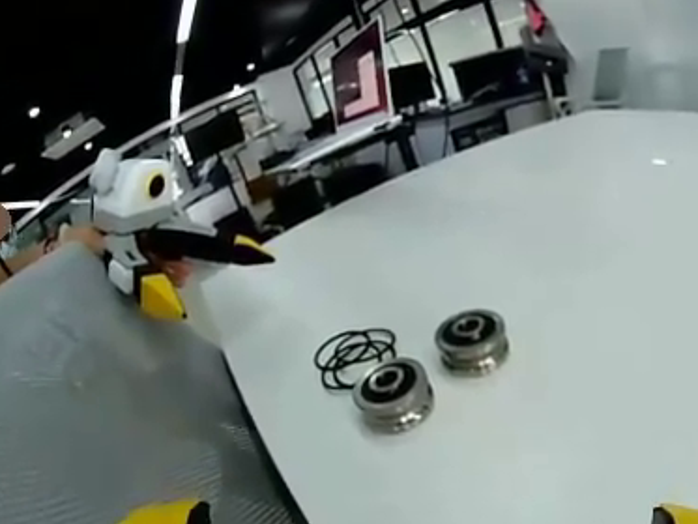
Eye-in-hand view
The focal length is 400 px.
Of the wheels at pixel (470, 337) and the spot at (163, 116), the one nearer the lens is the wheels at pixel (470, 337).
The spot at (231, 474) sits 21.6 cm from the camera.
Depth-wise, the spot at (178, 43) exceeds the spot at (659, 399) by 319.4 cm.
